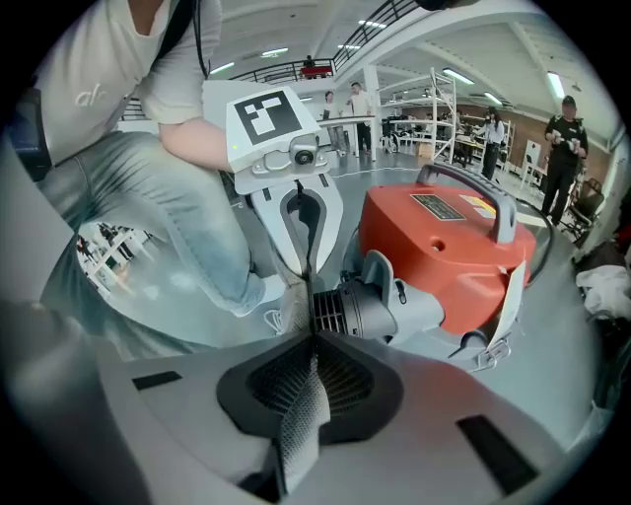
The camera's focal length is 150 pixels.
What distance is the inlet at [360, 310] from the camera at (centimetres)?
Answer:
11.5 centimetres
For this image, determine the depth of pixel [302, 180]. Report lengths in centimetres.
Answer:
14.5 centimetres
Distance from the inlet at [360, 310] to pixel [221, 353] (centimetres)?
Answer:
10.2 centimetres
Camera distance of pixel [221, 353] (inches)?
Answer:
2.5 inches
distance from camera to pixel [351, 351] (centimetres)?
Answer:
7.2 centimetres
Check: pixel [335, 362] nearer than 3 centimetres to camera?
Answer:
no
